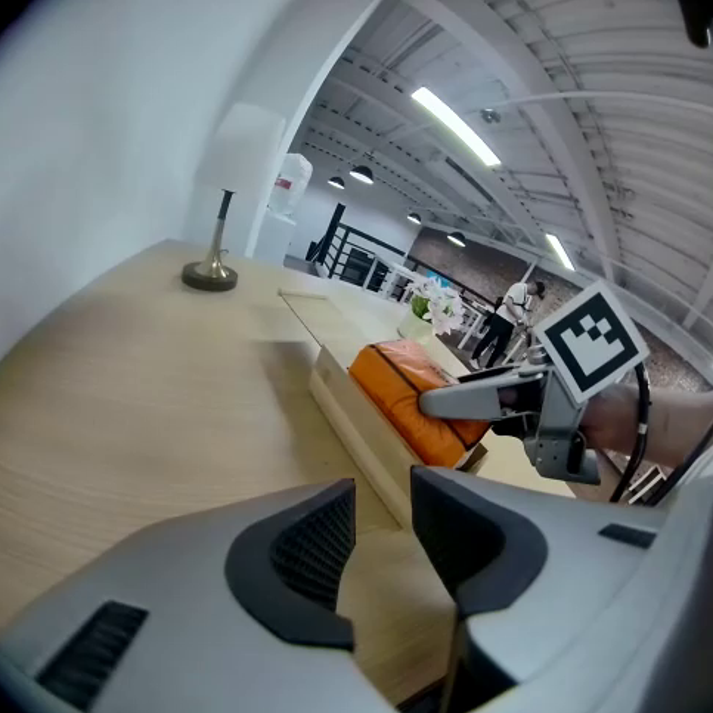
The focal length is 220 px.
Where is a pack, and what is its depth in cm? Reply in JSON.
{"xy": [406, 387], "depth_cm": 21.6}
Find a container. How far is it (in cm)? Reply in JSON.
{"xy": [349, 415], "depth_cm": 25.1}
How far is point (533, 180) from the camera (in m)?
2.164
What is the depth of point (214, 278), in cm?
40.3
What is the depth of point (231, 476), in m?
0.175
